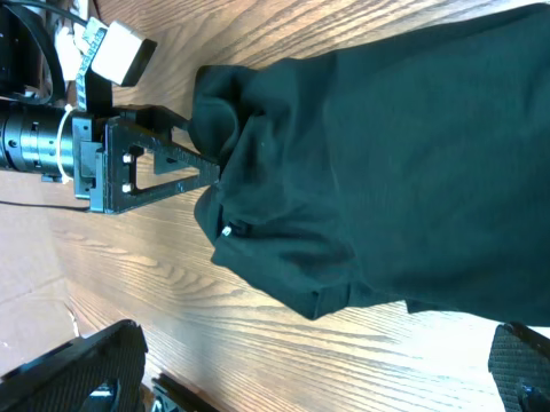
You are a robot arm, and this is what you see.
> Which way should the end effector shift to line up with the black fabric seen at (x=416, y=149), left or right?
Right
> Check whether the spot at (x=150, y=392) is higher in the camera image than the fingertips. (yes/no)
No
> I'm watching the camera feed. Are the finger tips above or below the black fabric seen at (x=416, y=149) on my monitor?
Below
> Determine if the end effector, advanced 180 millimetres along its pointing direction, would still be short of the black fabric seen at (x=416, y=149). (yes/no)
No
